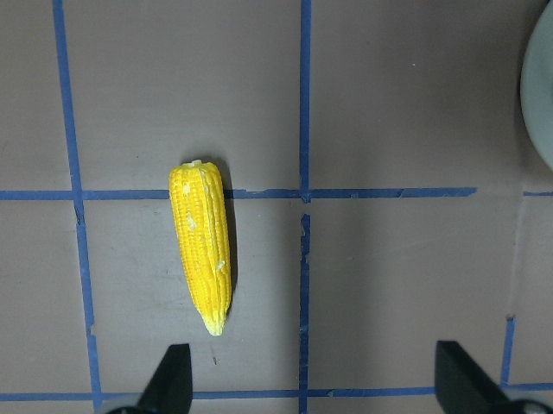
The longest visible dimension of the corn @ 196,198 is eighteen centimetres.
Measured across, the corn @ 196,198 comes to five centimetres.
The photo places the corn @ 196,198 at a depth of thirty-seven centimetres.
